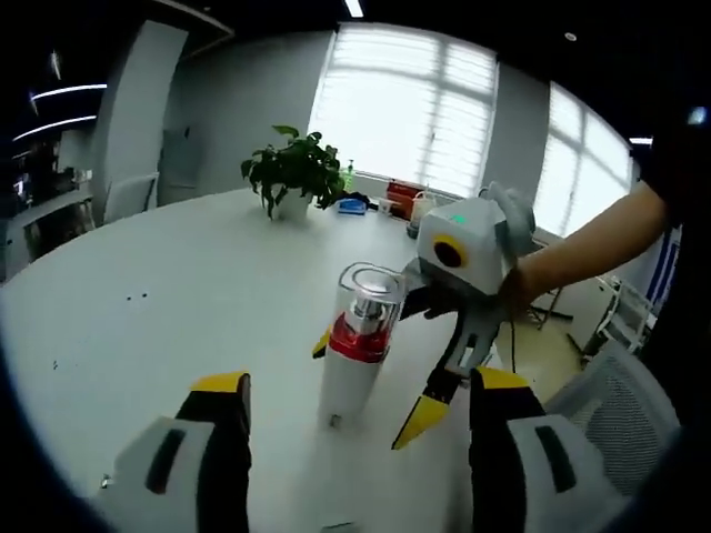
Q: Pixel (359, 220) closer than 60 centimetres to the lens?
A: No.
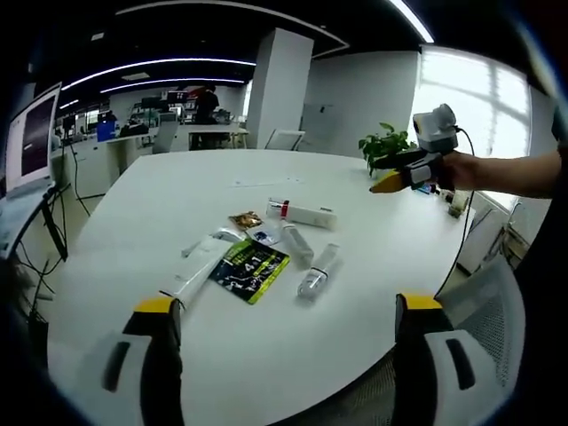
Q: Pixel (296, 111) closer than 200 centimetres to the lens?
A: No.
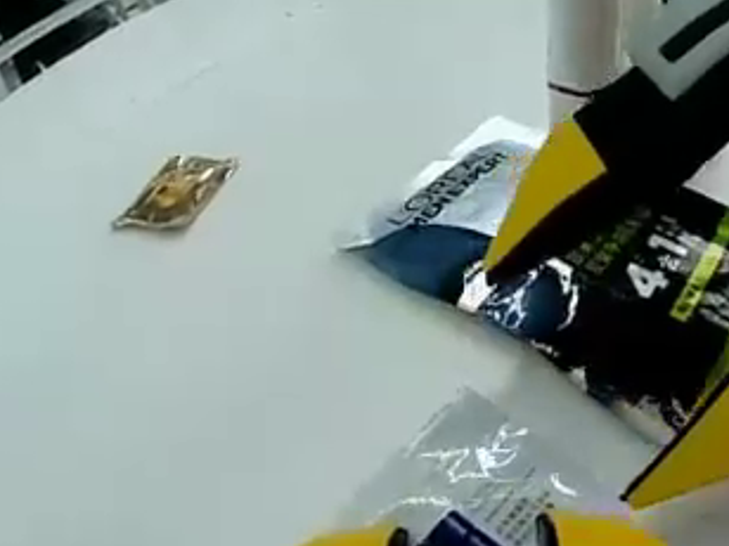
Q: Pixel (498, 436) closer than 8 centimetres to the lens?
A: No.
